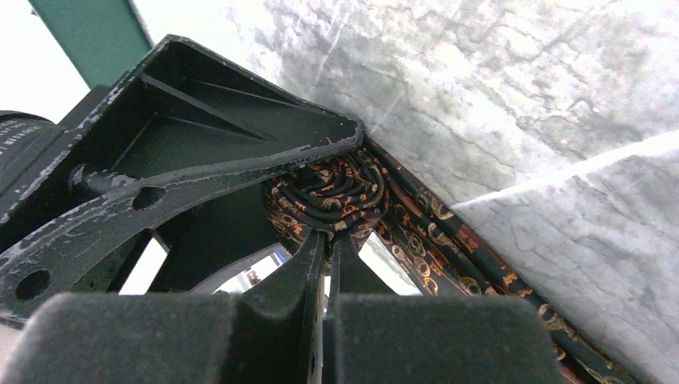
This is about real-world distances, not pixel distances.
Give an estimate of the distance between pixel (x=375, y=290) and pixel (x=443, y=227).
Straight line: 5.3 cm.
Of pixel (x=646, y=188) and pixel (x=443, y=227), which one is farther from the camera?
Pixel (x=443, y=227) sits farther back.
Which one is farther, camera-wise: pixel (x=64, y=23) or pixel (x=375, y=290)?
Pixel (x=64, y=23) is more distant.
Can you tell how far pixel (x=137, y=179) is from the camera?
The camera is 10.0 cm from pixel (x=137, y=179).
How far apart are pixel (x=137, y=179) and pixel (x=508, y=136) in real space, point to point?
Somewhere around 10.4 cm.
